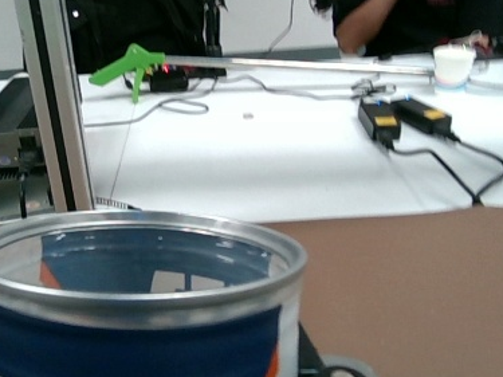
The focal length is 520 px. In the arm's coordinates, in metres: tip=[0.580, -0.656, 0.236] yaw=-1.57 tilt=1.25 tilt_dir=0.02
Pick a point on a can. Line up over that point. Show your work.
Can: at (136, 352)
Going straight down, the gripper lands at: (146, 345)
Offset right in the image: about 0.007 m
Offset up in the image: about -0.058 m
Image right, in the arm's axes = (cos(yaw), sin(yaw)) = (cos(-1.57), sin(-1.57)) = (0.001, -1.000)
Image up, in the arm's axes = (-sin(yaw), cos(yaw)) = (1.000, 0.001)
Move = offset right * image right + offset up * image up = 0.007 * (0.001, -1.000) + (-0.058) * (1.000, 0.001) = (-0.058, -0.007) m
Target = tip + move = (0.580, -0.656) + (-0.058, -0.007) = (0.522, -0.663) m
Length of the move = sqrt((-0.058)^2 + (-0.007)^2) = 0.058 m
Lined up before moving (within 0.02 m)? 0.058 >= 0.02, so no
